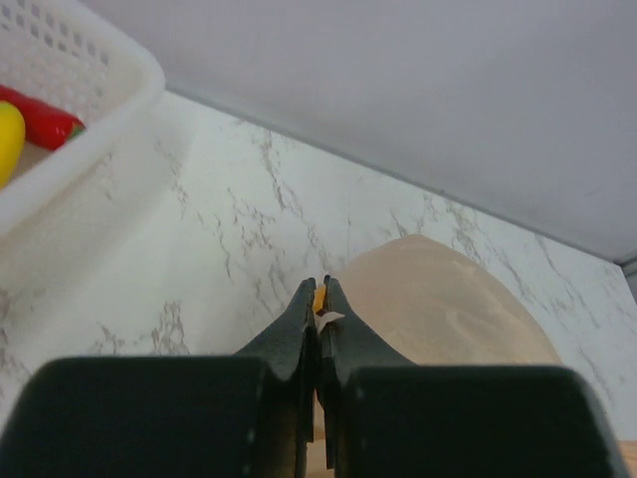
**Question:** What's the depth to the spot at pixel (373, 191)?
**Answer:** 461 mm

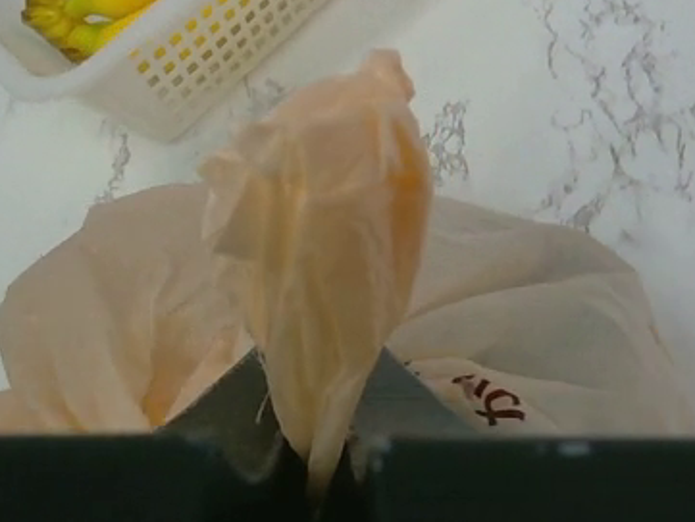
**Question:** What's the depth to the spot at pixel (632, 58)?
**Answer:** 370 mm

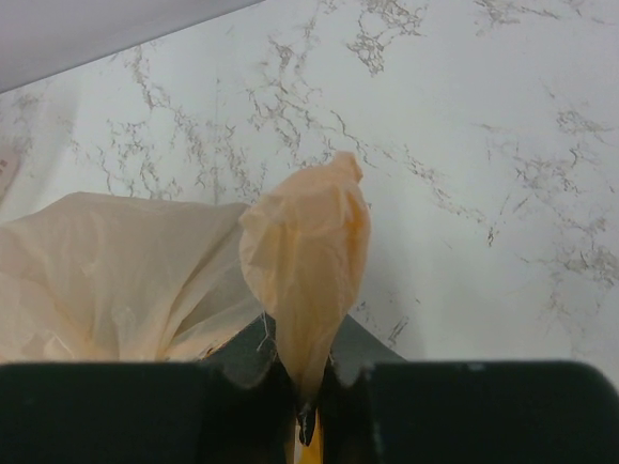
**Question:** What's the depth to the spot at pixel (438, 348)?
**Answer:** 259 mm

